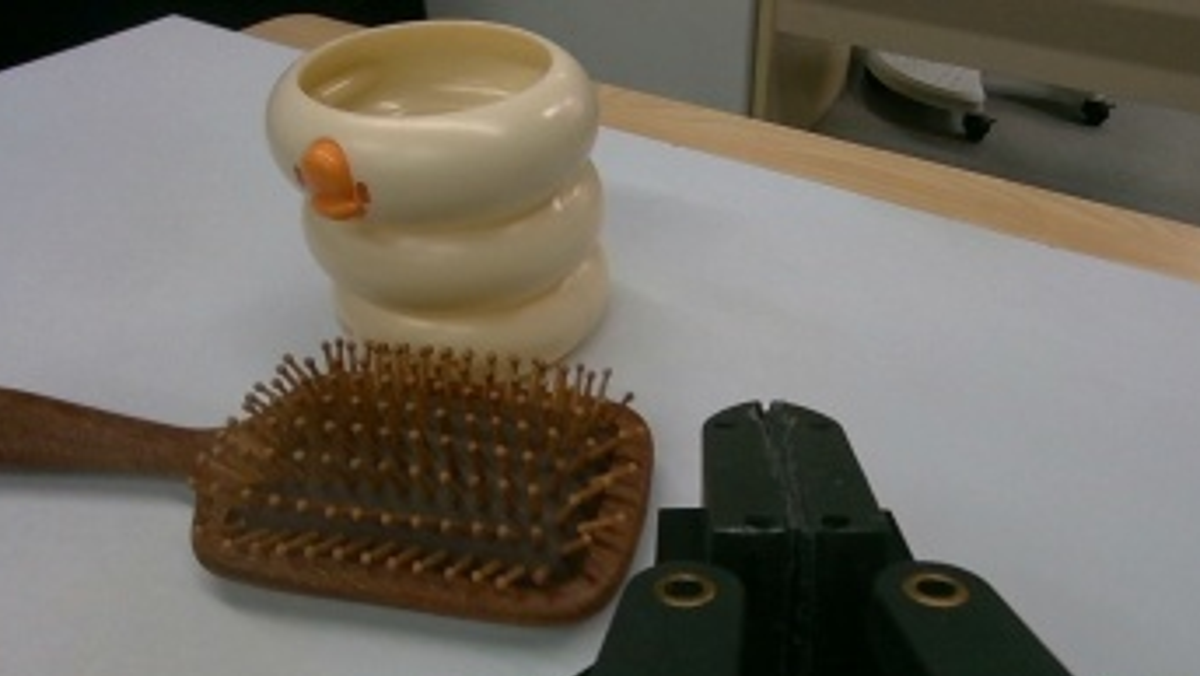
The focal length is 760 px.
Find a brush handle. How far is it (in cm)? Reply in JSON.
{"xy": [26, 429], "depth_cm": 23.5}
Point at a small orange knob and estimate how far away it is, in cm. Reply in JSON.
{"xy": [323, 169], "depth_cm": 20.9}
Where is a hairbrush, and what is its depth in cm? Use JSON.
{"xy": [421, 481], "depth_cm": 21.7}
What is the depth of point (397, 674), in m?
0.200
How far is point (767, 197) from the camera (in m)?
0.380
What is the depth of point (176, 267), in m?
0.327
